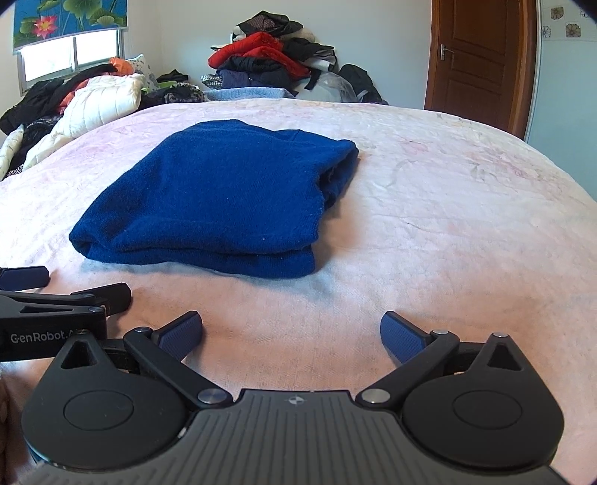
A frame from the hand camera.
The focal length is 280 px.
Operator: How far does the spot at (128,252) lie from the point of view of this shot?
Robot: Roughly 17.9cm.
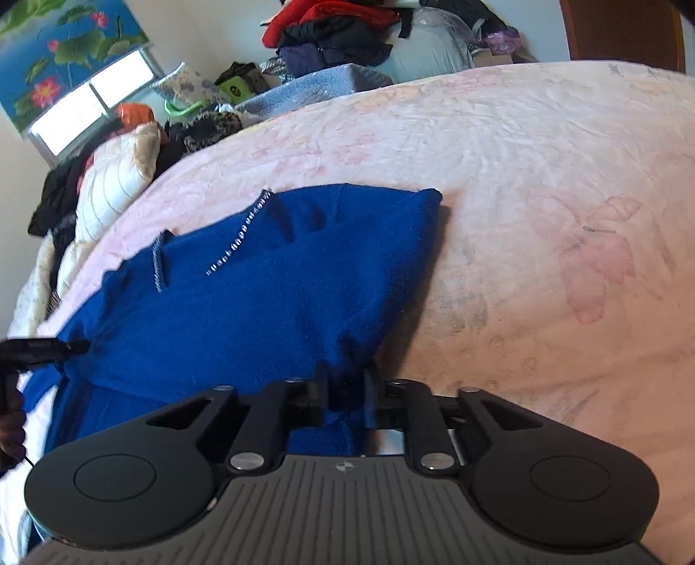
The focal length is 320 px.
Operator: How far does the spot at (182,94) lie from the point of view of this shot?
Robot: Roughly 167.1cm.
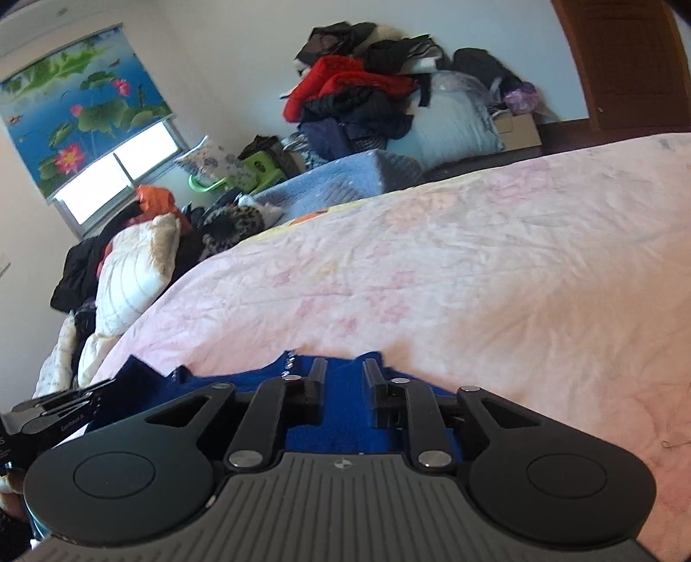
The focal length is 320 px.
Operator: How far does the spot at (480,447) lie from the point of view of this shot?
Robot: Roughly 6.4cm.
